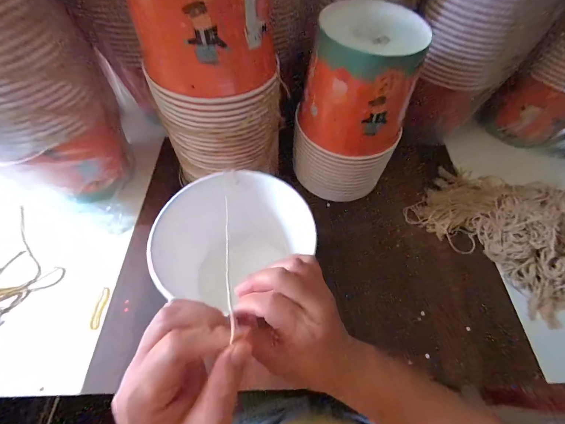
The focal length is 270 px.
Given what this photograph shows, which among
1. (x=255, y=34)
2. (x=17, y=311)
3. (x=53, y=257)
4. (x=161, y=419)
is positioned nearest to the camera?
(x=161, y=419)

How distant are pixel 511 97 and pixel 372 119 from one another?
0.387 meters

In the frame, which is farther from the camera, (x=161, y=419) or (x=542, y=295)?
(x=542, y=295)

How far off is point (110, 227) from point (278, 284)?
33.8 cm

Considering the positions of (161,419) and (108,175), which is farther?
(108,175)

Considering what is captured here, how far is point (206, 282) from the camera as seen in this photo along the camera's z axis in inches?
12.44

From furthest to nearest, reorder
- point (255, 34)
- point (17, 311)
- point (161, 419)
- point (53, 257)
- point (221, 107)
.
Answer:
point (53, 257) → point (17, 311) → point (221, 107) → point (255, 34) → point (161, 419)

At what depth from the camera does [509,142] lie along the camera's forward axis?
0.560m

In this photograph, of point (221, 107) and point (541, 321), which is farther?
point (541, 321)

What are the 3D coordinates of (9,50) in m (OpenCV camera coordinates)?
(-0.262, -0.155, 0.275)

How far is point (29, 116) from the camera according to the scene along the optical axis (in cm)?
30.7

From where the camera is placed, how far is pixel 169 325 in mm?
166

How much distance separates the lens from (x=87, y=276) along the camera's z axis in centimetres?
39.6

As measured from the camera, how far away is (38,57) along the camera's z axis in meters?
0.295

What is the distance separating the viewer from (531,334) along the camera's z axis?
1.196 ft

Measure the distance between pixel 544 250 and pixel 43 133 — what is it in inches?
26.49

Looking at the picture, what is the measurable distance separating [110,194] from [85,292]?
0.140 meters

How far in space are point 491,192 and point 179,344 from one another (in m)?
0.515

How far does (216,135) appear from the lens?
34.9cm

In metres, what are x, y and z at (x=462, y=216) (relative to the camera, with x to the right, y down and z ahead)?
(0.298, 0.007, 0.437)

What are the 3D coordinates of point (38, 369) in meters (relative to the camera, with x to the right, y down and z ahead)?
(-0.293, 0.189, 0.340)

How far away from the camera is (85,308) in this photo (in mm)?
371

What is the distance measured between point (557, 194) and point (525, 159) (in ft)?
0.553
